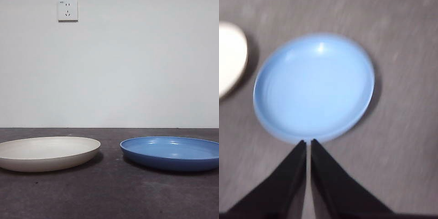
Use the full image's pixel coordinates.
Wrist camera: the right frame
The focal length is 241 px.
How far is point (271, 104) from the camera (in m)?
0.407
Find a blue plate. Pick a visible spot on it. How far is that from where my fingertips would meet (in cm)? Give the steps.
Where the fingertips would meet: pixel (309, 147), depth ≈ 12.3 cm
Blue plate: pixel (314, 86), depth ≈ 40.6 cm
Forward = object depth − fingertip depth = 40.6 − 12.3 = 28.3 cm
Right of the fingertips ≈ 1.1 cm
Down from the fingertips ≈ -3.5 cm
Total distance = √(forward² + right² + down²) = √(28.3² + 1.1² + (-3.5)²) = 28.5 cm
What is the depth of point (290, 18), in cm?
50.2
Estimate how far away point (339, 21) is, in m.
0.466
